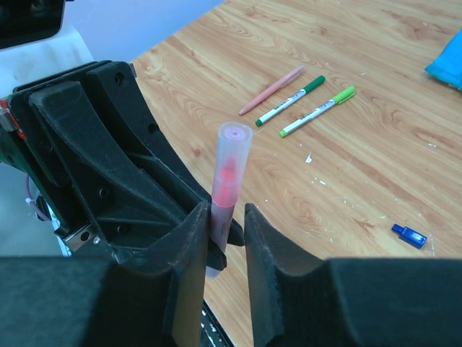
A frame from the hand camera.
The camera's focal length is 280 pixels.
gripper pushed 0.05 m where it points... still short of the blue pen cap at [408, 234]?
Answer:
yes
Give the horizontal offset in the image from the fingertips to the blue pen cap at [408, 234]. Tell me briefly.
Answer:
Close to 0.204 m to the right.
